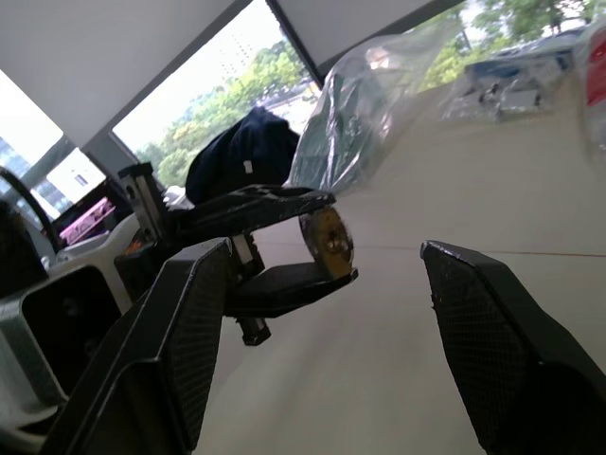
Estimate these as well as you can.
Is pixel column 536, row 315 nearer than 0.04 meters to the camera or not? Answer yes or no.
no
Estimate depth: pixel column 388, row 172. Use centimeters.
49.8 centimeters
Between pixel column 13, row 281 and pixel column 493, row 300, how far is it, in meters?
0.149 meters
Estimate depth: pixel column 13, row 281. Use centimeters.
13.0 centimeters
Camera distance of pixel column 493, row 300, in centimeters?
6.9 centimeters
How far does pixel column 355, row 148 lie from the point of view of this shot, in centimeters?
54.6 centimeters
